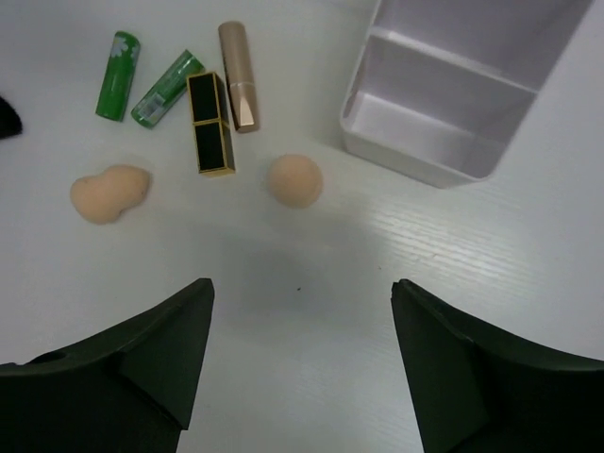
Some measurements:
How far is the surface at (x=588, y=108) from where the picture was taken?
By my estimate, the surface at (x=588, y=108) is 26.6 cm from the camera.
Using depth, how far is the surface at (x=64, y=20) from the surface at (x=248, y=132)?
From the surface at (x=64, y=20) to the surface at (x=248, y=132) it is 18.6 cm.
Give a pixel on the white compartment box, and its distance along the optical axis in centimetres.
(x=444, y=105), 24.6 cm
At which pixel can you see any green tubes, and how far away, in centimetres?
(x=118, y=76), 28.9 cm
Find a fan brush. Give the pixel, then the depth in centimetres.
I don't see the fan brush anywhere in the frame.
